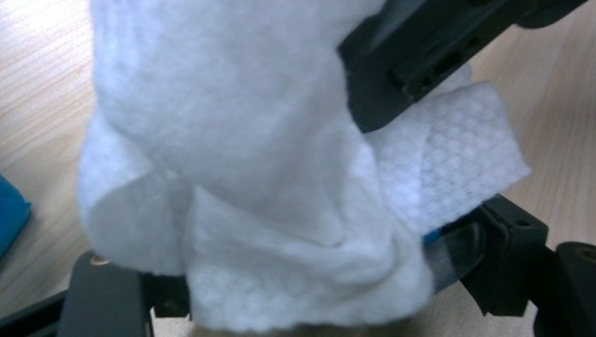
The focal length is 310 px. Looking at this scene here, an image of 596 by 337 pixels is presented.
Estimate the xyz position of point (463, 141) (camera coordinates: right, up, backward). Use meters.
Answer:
(0.033, 0.006, -0.062)

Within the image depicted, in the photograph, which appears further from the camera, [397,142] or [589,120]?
[589,120]

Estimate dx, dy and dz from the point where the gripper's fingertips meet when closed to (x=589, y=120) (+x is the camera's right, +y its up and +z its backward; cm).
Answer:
(11.7, 2.9, -1.8)

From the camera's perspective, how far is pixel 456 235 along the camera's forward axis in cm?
6.6

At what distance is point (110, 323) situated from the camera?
0.138 ft

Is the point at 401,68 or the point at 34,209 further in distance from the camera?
the point at 34,209

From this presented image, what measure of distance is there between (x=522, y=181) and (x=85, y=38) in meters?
0.211

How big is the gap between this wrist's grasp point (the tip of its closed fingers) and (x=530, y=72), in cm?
12.1

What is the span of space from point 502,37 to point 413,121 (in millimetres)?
142

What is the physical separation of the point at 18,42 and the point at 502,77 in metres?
0.239

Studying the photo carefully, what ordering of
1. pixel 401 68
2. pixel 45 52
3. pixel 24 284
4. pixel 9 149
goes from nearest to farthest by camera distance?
pixel 401 68
pixel 24 284
pixel 9 149
pixel 45 52

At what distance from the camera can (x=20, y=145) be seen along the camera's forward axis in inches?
4.81

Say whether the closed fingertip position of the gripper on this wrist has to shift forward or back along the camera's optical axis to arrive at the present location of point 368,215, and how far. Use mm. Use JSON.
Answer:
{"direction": "back", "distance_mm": 56}

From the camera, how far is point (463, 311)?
93 millimetres

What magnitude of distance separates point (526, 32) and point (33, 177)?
23.9cm

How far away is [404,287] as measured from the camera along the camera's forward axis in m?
0.060

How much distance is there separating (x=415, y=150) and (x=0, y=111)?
0.168m

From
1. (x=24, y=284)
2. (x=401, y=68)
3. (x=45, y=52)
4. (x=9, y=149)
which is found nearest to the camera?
(x=401, y=68)

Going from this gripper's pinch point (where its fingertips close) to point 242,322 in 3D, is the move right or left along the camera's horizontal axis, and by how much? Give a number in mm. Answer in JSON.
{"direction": "left", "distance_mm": 19}

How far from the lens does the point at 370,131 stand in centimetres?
6.2

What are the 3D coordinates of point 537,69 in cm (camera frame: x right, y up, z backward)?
(11.6, 4.8, -14.7)

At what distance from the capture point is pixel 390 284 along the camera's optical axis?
6.1 cm

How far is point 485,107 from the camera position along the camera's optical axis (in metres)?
0.062

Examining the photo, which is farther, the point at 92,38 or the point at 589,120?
the point at 92,38

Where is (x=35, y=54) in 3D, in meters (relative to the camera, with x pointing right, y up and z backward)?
(-0.129, 0.056, -0.149)

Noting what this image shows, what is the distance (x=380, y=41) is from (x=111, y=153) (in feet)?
0.152

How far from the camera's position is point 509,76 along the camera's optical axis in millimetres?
145
